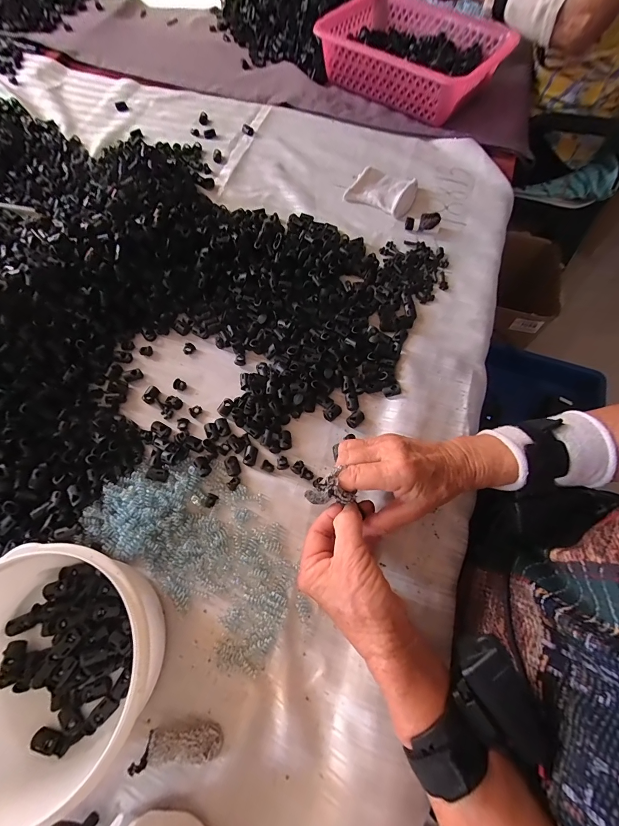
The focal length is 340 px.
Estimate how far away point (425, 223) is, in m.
0.452
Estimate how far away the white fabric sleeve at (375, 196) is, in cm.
48.4
